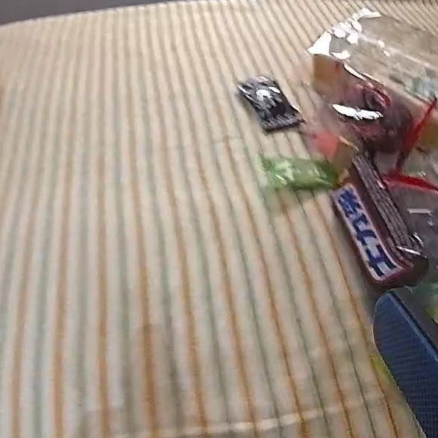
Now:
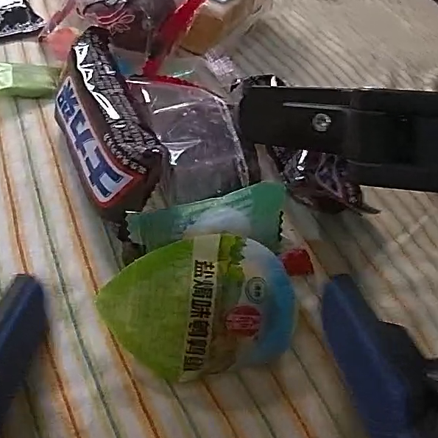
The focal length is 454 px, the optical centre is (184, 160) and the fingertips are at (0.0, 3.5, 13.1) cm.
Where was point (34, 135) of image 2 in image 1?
[313, 221]
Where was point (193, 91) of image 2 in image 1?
[429, 192]
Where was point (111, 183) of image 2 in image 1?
[386, 269]
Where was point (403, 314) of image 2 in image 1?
out of view
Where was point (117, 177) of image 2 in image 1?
[392, 266]
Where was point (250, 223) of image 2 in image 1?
out of view
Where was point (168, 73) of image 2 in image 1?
[407, 172]
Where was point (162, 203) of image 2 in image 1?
[419, 284]
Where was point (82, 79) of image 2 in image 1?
[366, 192]
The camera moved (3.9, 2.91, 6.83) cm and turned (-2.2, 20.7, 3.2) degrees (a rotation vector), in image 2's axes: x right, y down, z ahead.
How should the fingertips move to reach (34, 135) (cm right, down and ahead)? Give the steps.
In image 1: (313, 221)
Lens distortion: too large to triangulate
Depth ≈ 15.7 cm
Right of the camera ≈ -5.4 cm
Down from the camera ≈ -0.9 cm
From the fingertips = (right, down, depth) - fingertips = (-5.4, -0.9, 15.7) - (0.0, 3.5, 13.1) = (-5.4, -4.4, 2.6) cm
Between the fingers? no
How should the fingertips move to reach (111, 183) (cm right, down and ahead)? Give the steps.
In image 1: (386, 269)
Lens distortion: too large to triangulate
Depth ≈ 12.2 cm
Right of the camera = (x - centre x) · depth / focal length = (111 - 184) · 12.2 / 454 = -2.0 cm
Down from the camera = (y - centre y) · depth / focal length = (183 - 160) · 12.2 / 454 = 0.6 cm
From the fingertips = (right, down, depth) - fingertips = (-2.0, 0.6, 12.2) - (0.0, 3.5, 13.1) = (-2.0, -2.9, -0.9) cm
Between the fingers? no
